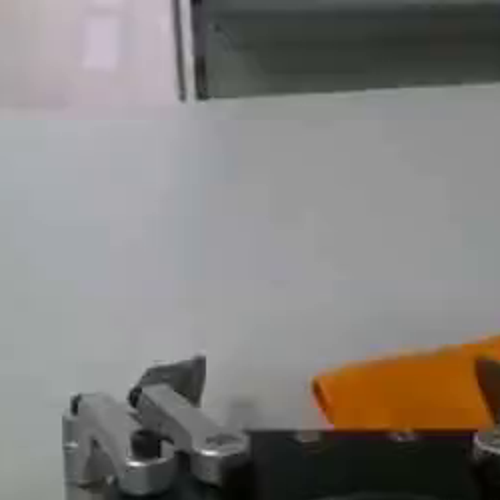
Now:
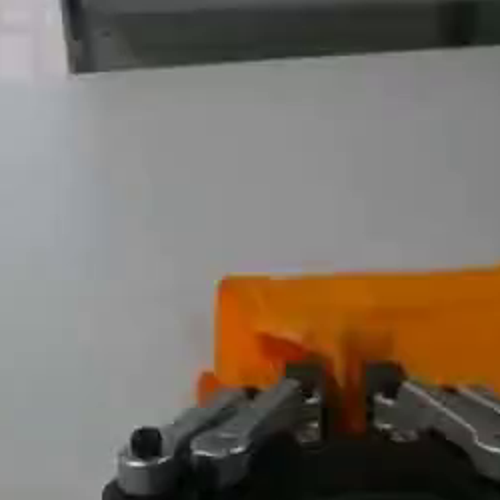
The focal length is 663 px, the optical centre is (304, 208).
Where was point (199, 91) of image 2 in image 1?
[381, 128]
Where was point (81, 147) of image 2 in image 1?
[253, 209]
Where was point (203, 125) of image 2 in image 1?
[399, 179]
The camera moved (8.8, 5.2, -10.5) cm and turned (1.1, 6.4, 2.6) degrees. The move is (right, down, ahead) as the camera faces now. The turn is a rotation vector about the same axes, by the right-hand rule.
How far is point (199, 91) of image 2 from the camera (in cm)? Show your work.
Match in image 1: (381, 128)
Lens distortion: small
Without the rotation = (381, 128) rotated by (-1.1, -6.4, -2.6) degrees = (303, 140)
Parallax in x = 303 − 199 = 104 px
Pixels from centre = 303 − 304 = -1 px
Depth = (focal length × move right − pixels from centre × move ahead) / parallax = (663 × 8.8 − (-1) × (-10.5)) / 104 = (5834.4 − 10.5) / 104 = 5823.9 / 104 = 56.0 cm
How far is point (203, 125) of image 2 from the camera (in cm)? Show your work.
Match in image 1: (399, 179)
Lens distortion: small
Without the rotation = (399, 179) rotated by (-1.1, -6.4, -2.6) degrees = (323, 189)
Parallax in x = 323 − 203 = 120 px
Pixels from centre = 323 − 304 = 19 px
Depth = (focal length × move right − pixels from centre × move ahead) / parallax = (663 × 8.8 − 19 × (-10.5)) / 120 = (5834.4 − (-199.5)) / 120 = 6033.9 / 120 = 50.3 cm
